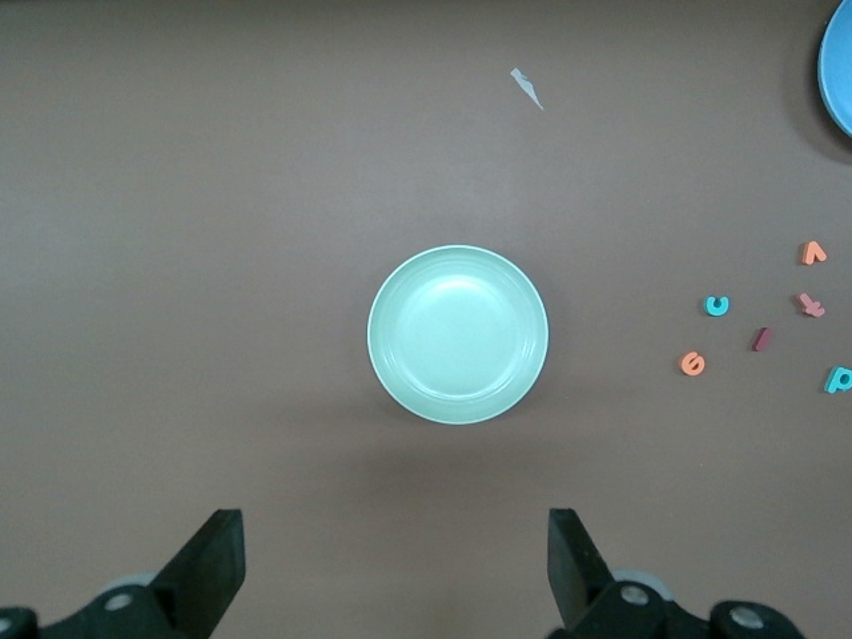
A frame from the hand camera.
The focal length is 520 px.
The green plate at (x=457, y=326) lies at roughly 58.0 cm from the camera.
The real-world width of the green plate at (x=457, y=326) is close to 19.6 cm.
